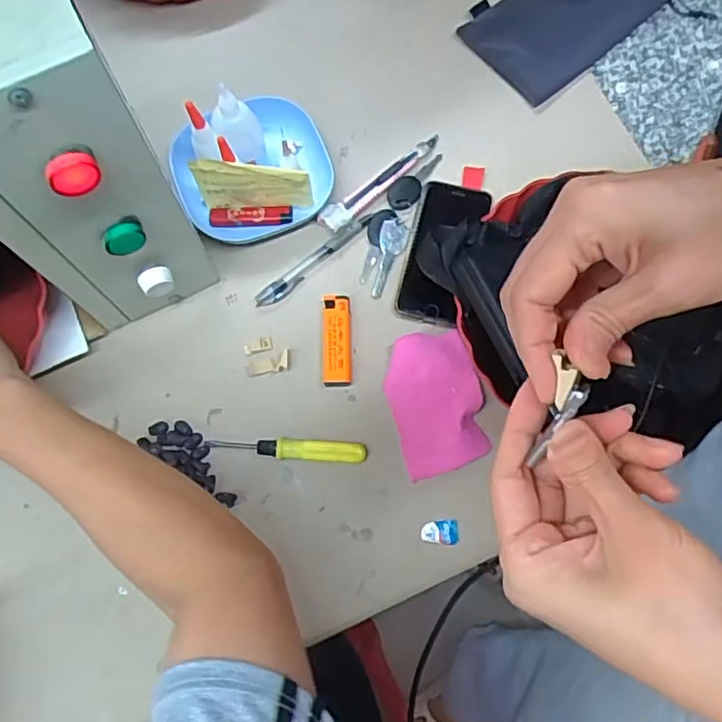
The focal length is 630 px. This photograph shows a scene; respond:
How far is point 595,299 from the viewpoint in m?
0.253

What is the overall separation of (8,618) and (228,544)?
10.06 inches

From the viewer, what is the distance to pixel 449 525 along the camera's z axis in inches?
20.27

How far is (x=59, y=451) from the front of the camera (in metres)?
0.405

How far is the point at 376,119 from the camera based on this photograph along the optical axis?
0.634 m

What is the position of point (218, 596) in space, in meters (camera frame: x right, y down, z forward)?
(-0.081, 0.134, 0.356)

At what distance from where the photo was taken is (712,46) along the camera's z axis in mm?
656

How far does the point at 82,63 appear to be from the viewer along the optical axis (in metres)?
0.310

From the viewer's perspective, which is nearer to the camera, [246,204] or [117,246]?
[117,246]

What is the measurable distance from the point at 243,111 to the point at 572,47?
34.6 cm

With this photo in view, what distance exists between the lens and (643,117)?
62.8 centimetres

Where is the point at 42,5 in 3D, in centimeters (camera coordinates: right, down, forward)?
(-16.1, -17.9, 31.7)

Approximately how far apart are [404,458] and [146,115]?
17.36 inches

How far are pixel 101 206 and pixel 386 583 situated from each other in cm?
35.1

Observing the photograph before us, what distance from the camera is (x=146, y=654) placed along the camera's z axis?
0.493 m

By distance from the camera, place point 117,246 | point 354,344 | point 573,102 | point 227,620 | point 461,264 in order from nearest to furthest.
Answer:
point 227,620 < point 117,246 < point 461,264 < point 354,344 < point 573,102

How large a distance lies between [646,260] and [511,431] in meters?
0.085

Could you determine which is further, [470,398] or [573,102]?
[573,102]

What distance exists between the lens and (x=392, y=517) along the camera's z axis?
1.706ft

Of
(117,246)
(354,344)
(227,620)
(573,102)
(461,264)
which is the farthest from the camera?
(573,102)

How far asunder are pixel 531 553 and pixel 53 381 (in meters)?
0.460

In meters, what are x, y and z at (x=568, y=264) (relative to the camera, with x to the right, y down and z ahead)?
(0.079, -0.037, 0.238)

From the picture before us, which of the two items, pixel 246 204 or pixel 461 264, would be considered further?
pixel 246 204
